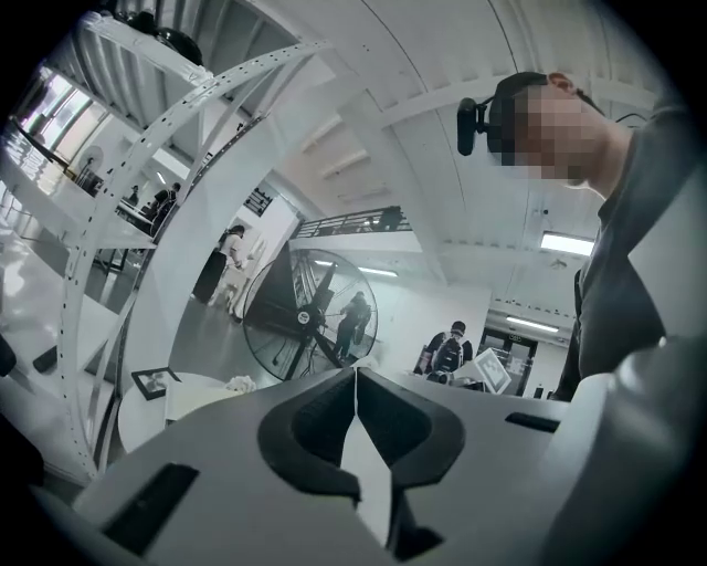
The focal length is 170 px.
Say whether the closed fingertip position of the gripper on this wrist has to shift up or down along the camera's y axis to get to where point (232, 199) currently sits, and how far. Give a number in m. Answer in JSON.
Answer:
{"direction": "up", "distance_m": 0.433}

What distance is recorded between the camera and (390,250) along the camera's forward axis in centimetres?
315.9

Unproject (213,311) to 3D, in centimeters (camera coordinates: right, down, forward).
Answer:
(-231.2, 46.5, 227.3)

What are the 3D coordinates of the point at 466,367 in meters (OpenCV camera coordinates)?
(0.174, 0.130, 0.211)

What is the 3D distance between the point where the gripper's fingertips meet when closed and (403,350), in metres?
3.416

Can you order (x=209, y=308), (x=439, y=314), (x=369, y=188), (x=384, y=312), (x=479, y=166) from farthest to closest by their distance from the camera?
(x=369, y=188) > (x=384, y=312) > (x=439, y=314) > (x=209, y=308) > (x=479, y=166)

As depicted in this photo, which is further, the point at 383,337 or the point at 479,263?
the point at 383,337

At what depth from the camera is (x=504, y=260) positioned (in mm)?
1921

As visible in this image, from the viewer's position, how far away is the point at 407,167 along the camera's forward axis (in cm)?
153.6

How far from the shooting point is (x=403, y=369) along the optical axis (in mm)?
2949

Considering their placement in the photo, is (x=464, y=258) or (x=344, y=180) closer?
(x=464, y=258)

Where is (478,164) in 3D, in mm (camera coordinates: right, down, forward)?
(1186, -1128, 1154)

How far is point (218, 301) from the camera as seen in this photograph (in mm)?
2386

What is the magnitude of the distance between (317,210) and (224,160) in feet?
17.187

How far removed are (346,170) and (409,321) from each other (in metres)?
4.755

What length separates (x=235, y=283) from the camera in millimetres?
2519

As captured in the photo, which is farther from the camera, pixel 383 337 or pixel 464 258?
pixel 383 337

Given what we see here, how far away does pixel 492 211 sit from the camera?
59.76 inches

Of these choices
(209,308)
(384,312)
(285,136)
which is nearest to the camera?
(285,136)

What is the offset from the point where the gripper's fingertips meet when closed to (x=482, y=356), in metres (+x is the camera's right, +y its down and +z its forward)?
(0.192, 0.061, 0.099)

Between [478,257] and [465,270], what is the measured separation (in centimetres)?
67.1

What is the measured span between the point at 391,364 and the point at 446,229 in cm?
264.8

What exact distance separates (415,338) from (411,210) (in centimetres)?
239.6

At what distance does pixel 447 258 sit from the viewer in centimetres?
254.1

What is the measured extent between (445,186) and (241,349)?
3.606m

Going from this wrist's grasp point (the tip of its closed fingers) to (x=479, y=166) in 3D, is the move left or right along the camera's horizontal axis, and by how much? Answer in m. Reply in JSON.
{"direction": "right", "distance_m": 1.198}

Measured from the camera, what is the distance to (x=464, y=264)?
257.6 cm
